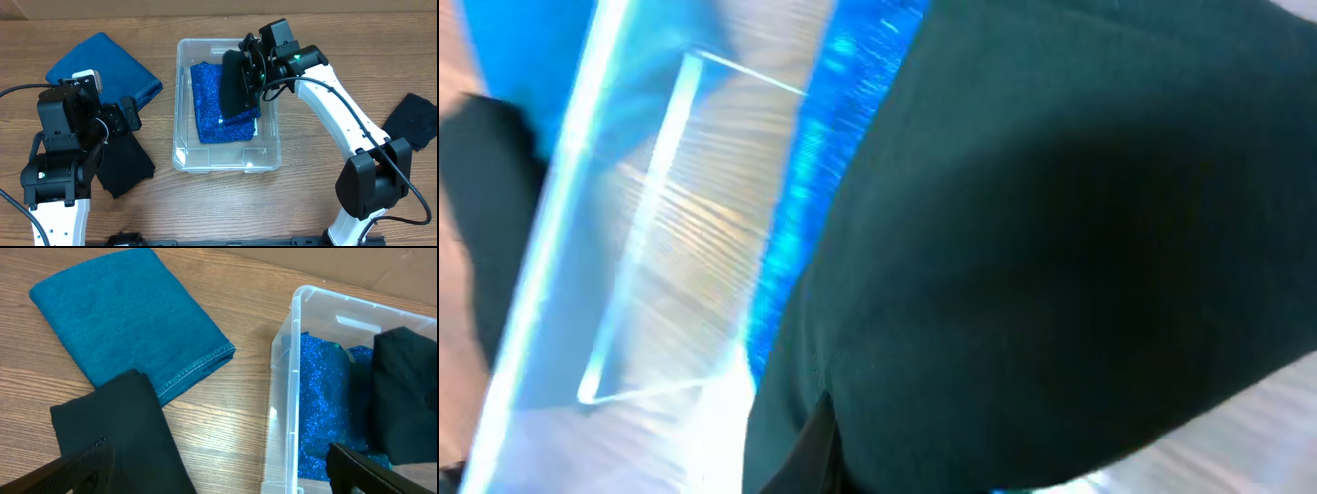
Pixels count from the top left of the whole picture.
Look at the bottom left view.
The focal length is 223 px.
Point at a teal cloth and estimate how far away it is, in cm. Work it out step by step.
Pixel: (123, 316)
Edge pixels: (86, 261), (183, 392)
Apparent span = √((183 − 86)² + (392 − 261)²) = 163 px
Actual span ≈ 28.3 cm
Depth = focal length × actual span ÷ apparent span = 223 × 28.3 ÷ 163 = 38.7 cm
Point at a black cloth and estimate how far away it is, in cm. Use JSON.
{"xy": [116, 426], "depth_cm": 28.4}
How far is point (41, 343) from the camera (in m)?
0.378
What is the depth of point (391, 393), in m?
0.294
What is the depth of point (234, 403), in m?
0.401
